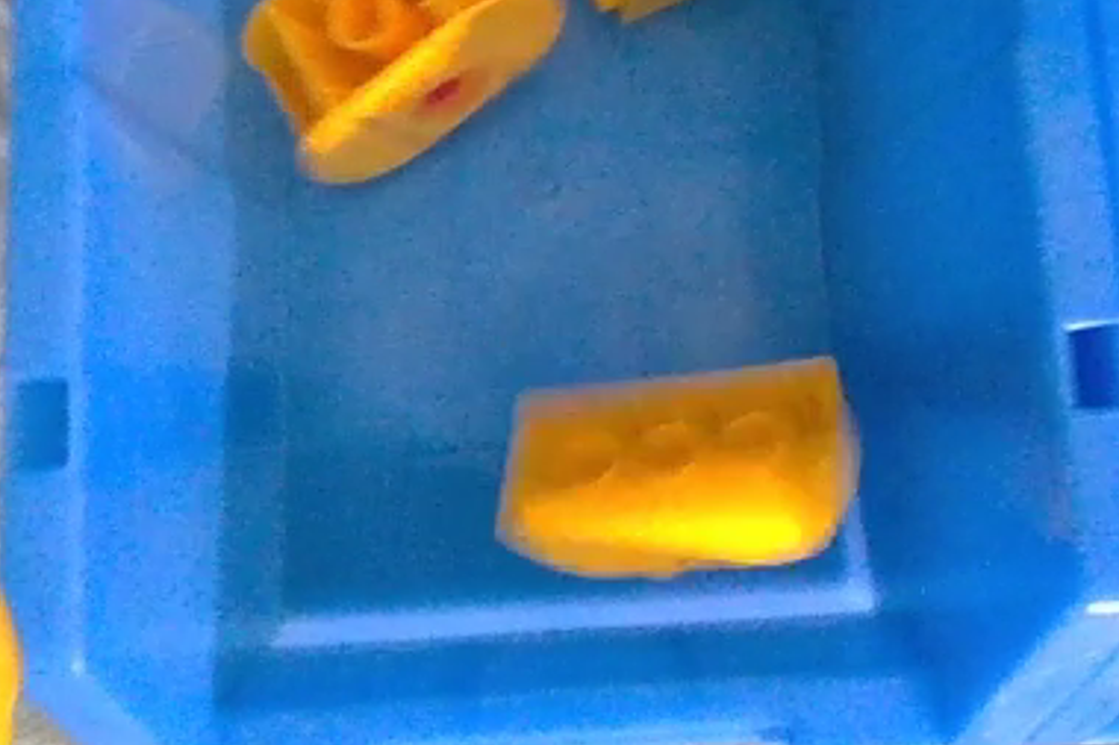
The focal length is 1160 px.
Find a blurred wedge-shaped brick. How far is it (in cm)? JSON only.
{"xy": [672, 472], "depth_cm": 20.5}
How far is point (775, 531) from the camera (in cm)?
19.9
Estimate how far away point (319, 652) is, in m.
0.23
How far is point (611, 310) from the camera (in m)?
0.26
